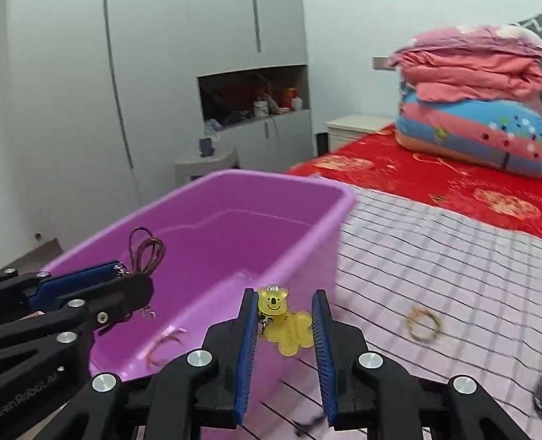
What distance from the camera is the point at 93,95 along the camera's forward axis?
1265 millimetres

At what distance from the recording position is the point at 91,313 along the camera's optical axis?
10.5cm

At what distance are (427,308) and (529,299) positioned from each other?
21.1 cm

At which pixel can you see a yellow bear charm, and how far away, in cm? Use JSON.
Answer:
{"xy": [282, 320], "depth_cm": 11.1}

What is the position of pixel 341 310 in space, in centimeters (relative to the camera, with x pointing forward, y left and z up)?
(44.2, -10.5, -13.5)

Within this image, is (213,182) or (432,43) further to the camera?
(432,43)

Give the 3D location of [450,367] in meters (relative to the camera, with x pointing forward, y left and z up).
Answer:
(0.319, -0.231, -0.191)

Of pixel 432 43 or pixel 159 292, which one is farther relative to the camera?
pixel 432 43

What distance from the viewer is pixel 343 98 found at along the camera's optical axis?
2177 millimetres

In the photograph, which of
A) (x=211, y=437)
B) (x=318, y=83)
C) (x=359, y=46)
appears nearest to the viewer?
(x=211, y=437)

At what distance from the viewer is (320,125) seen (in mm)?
2441

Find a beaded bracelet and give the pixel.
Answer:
(423,323)

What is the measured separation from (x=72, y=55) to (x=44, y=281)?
1543 millimetres

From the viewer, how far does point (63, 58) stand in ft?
3.533

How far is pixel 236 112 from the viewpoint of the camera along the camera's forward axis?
214.8 centimetres

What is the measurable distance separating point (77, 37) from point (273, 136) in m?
1.505

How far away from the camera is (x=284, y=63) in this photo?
2.067 metres

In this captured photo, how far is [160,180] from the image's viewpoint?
66.44 inches

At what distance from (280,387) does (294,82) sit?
2448 millimetres
